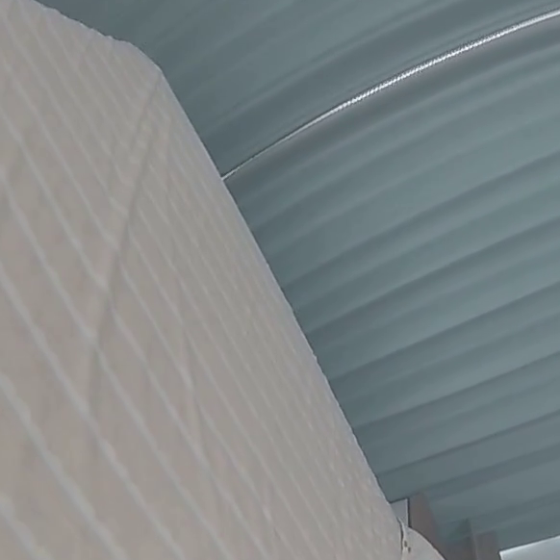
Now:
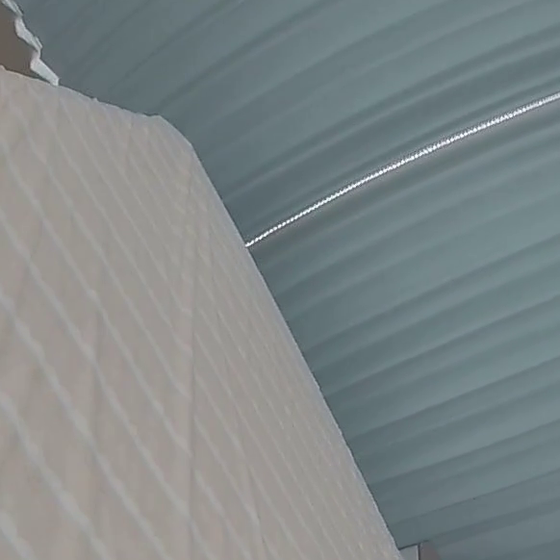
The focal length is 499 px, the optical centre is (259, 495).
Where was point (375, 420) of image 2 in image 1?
[359, 359]
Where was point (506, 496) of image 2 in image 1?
[500, 443]
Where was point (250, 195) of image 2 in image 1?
[230, 128]
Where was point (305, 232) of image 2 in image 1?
[283, 164]
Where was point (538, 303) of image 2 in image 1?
[525, 232]
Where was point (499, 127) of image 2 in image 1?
[477, 54]
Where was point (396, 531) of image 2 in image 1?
[385, 483]
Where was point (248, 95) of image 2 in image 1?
[226, 34]
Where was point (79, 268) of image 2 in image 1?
[8, 115]
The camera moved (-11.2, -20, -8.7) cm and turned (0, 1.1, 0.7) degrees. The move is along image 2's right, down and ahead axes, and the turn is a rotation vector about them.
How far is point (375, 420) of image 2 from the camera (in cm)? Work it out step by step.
In image 1: (359, 359)
Lens distortion: small
Without the rotation = (359, 359) rotated by (0, -1.1, -0.7) degrees = (347, 358)
Shift in y = 358 - 420 = -62 px
Pixels from centre = 358 - 495 = -137 px
Depth = (focal length × move down - pixels from centre × move ahead) / shift = (499 × (-20) - (-137) × (-8.7)) / (-62) = (-9980 - 1191.9) / (-62) = -11171.9 / (-62) = 180.2 cm
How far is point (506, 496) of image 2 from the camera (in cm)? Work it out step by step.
In image 1: (500, 443)
Lens distortion: too large to triangulate
Estimated depth ≈ 180.0 cm
